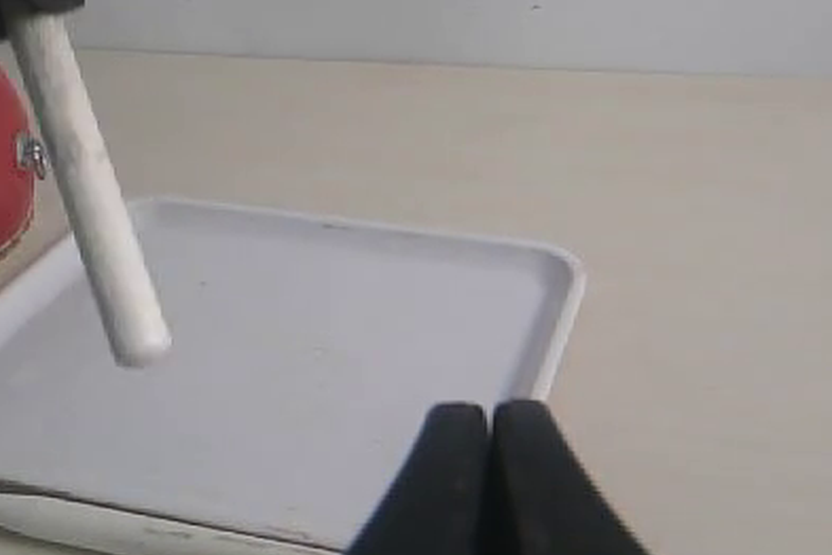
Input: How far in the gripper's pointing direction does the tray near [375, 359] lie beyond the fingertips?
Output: Looks like 11.1 inches.
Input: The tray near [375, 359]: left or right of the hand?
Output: I'm going with left.
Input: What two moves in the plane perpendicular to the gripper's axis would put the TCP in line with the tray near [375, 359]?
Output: Go 1.7 inches to the left and 5.8 inches down.
